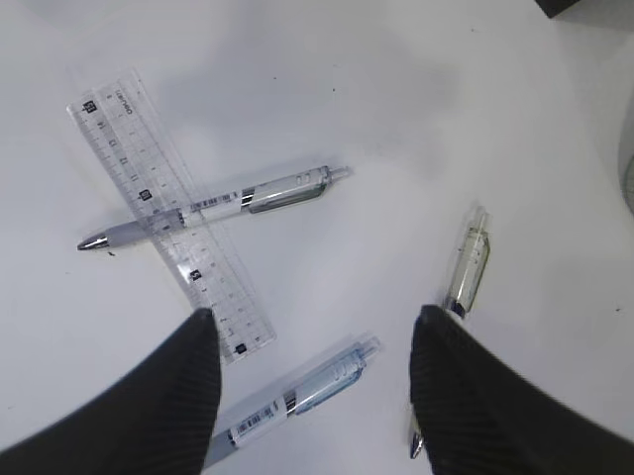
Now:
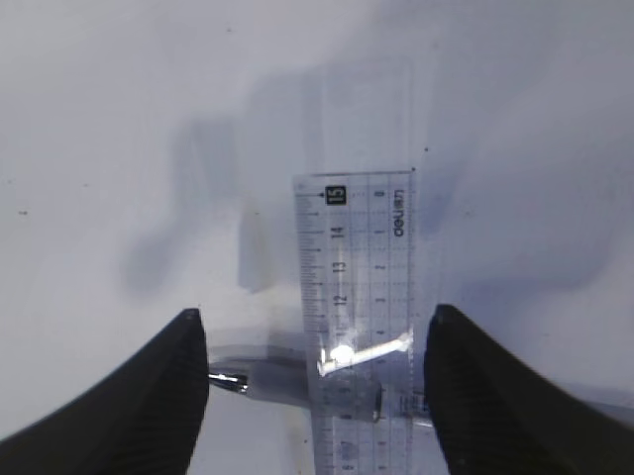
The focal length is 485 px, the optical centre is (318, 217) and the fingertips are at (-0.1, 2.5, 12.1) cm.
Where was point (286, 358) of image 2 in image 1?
[126, 223]
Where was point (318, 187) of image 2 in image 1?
[80, 106]
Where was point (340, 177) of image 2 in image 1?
[87, 96]
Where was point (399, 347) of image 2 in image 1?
[168, 173]
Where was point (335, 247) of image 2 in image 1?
[105, 133]
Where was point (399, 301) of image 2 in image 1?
[152, 146]
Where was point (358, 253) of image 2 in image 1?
[117, 131]
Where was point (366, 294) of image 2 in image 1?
[133, 151]
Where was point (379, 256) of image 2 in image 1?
[128, 127]
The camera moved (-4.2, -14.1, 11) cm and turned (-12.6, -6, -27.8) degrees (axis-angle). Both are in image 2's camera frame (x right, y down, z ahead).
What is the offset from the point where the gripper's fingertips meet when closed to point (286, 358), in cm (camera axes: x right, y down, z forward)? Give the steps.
Match in image 1: (126, 223)
Lens distortion: small
Corrected for the turn = (126, 223) rotated by (12.6, 6, 27.8) degrees = (219, 41)
Shift in y = 41 - 358 = -317 px
Pixels from centre = 41 - 217 = -176 px
Depth = (focal length * move down - pixels from centre * move ahead) / shift = (485 * (-14.1) - (-176) * 11) / (-317) = (-6838.5 - (-1936)) / (-317) = -4902.5 / (-317) = 15.5 cm
Right of the camera = (x - centre x) * depth / focal length = (286 - 318) * 15.5 / 485 = -1.0 cm
Down from the camera = (y - centre y) * depth / focal length = (358 - 217) * 15.5 / 485 = 4.5 cm
From the fingertips = (right, down, depth) - fingertips = (-1.0, 4.5, 15.5) - (-0.1, 2.5, 12.1) = (-0.9, 2.0, 3.4) cm
If I closed now, would that point be between the fingertips? no
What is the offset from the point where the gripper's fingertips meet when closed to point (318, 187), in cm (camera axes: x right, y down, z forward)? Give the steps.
Match in image 1: (80, 106)
Lens distortion: small
Corrected for the turn = (80, 106) rotated by (12.6, 6, 27.8) degrees = (227, -99)
Shift in y = -99 - 187 = -286 px
Pixels from centre = -99 - 217 = -316 px
Depth = (focal length * move down - pixels from centre * move ahead) / shift = (485 * (-14.1) - (-316) * 11) / (-286) = (-6838.5 - (-3476)) / (-286) = -3362.5 / (-286) = 11.8 cm
Right of the camera = (x - centre x) * depth / focal length = (318 - 318) * 11.8 / 485 = 0.0 cm
Down from the camera = (y - centre y) * depth / focal length = (187 - 217) * 11.8 / 485 = -0.7 cm
From the fingertips = (right, down, depth) - fingertips = (0.0, -0.7, 11.8) - (-0.1, 2.5, 12.1) = (0.1, -3.2, -0.3) cm
If I closed now, would that point be between the fingertips? no
